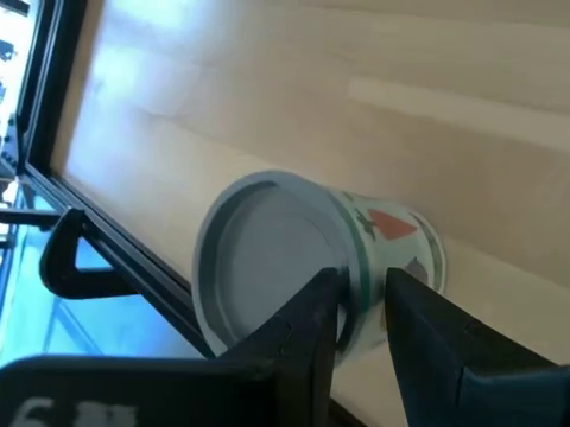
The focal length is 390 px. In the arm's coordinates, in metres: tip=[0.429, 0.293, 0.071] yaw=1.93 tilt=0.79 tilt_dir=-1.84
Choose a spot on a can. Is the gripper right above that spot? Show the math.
Can: at (289, 227)
Spot straight below the gripper: (453, 272)
Offset right in the picture ≈ -0.021 m
Offset up in the picture ≈ 0.018 m
Picture right, in the arm's axes = (cos(yaw), sin(yaw)) = (cos(1.93), sin(1.93)) = (-0.352, 0.936)
Picture up, in the arm's axes = (-sin(yaw), cos(yaw)) = (-0.936, -0.352)
Move = offset right × picture right + offset up × picture up = -0.021 × (-0.352, 0.936) + 0.018 × (-0.936, -0.352) = (-0.009, -0.026) m
Goal = tip + move = (0.429, 0.293) + (-0.009, -0.026) = (0.420, 0.267) m
Length of the move = √((-0.009)² + (-0.026)²) = 0.028 m
Lined up (within 0.02 m)? 0.028 ≥ 0.02, so no
